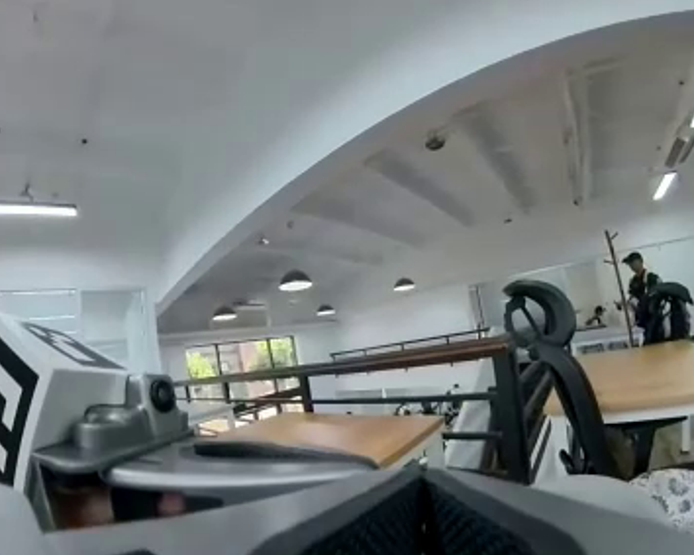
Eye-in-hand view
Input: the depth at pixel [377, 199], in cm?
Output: 482.8 cm.
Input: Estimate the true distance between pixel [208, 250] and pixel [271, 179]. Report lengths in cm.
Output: 104.2 cm.
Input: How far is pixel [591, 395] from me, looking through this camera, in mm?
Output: 321 mm.
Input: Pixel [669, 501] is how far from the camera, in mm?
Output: 339 mm.
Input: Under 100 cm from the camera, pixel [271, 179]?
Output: No.
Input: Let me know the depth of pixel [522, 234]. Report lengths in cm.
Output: 539.9 cm.
